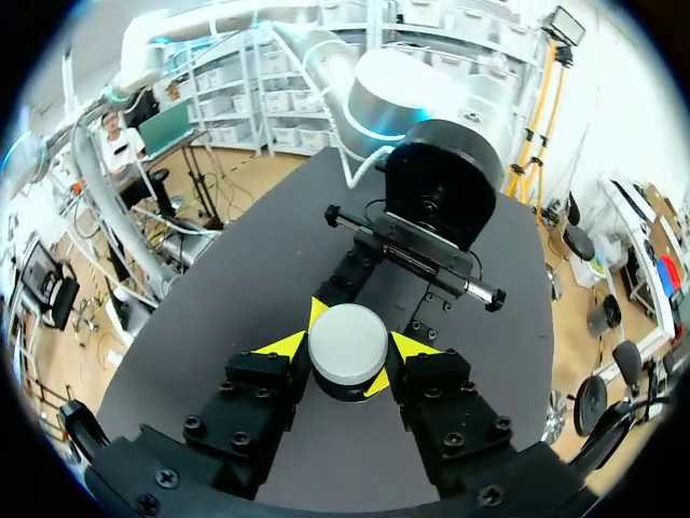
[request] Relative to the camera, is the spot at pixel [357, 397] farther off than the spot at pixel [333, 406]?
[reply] No.
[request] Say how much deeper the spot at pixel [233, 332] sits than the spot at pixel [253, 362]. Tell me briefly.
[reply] About 21.3 centimetres further away.
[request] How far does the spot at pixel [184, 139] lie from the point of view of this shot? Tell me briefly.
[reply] It's about 100.7 centimetres away.
